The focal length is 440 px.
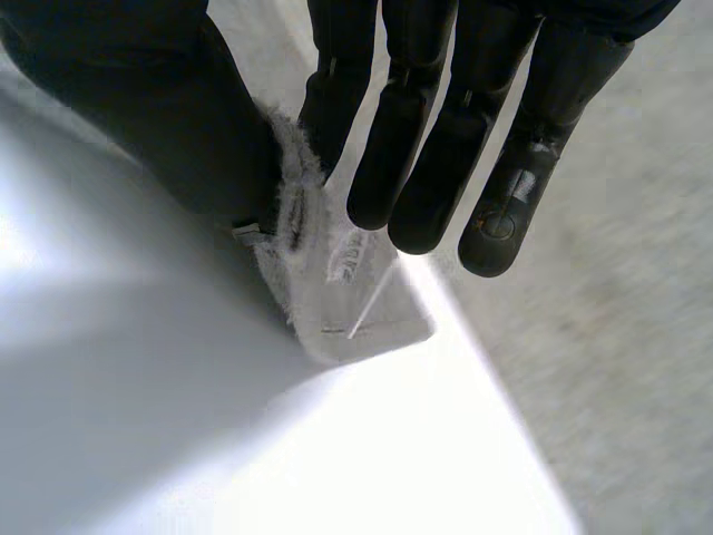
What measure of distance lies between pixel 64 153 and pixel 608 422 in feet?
1.83

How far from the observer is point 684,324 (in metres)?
0.46

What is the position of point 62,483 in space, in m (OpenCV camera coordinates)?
(-0.090, 0.068, 0.134)

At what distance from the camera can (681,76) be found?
1.490 feet

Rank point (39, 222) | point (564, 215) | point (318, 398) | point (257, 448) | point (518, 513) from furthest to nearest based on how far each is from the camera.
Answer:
1. point (564, 215)
2. point (518, 513)
3. point (318, 398)
4. point (257, 448)
5. point (39, 222)

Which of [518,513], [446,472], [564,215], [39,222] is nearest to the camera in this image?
[39,222]

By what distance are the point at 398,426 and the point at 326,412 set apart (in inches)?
3.19

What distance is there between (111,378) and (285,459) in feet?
0.30

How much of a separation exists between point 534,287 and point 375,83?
0.34m

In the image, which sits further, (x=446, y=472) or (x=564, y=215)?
(x=564, y=215)

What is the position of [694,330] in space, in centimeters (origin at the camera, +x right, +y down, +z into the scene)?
(35.6, 6.9, 45.2)

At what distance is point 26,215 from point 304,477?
0.551 feet

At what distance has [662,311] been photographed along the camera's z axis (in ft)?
1.52

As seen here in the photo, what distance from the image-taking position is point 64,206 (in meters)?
0.18

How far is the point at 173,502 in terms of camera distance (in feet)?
0.52

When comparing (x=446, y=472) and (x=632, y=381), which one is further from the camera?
(x=632, y=381)

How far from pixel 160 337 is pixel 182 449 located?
4.7 cm

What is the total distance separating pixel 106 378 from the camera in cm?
16.0

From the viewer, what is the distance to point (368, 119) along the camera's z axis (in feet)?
2.01

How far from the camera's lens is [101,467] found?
0.14 meters

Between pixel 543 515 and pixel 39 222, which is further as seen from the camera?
pixel 543 515

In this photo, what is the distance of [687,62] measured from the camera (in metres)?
0.45

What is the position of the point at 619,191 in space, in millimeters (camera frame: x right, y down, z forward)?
(295, -80, 480)
